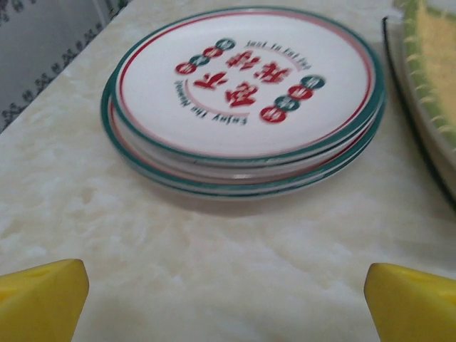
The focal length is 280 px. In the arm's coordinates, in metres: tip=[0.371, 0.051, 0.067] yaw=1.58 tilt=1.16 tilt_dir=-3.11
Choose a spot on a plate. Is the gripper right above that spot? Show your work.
Plate: at (271, 87)
Going straight down, the gripper lands at: (229, 316)
Error right in the picture ~ 0.030 m
Error up in the picture ~ 0.137 m
Picture right, in the arm's axes = (cos(yaw), sin(yaw)) = (cos(1.58), sin(1.58)) = (-0.009, 1.000)
Picture up, in the arm's axes = (-sin(yaw), cos(yaw)) = (-1.000, -0.009)
Move = error right * picture right + error up * picture up = 0.030 * (-0.009, 1.000) + 0.137 * (-1.000, -0.009) = (-0.137, 0.029) m
Target = tip + move = (0.371, 0.051) + (-0.137, 0.029) = (0.234, 0.080) m
Length of the move = sqrt((-0.137)**2 + 0.029**2) = 0.140 m
Lined up (within 0.02 m)? 0.140 >= 0.02, so no
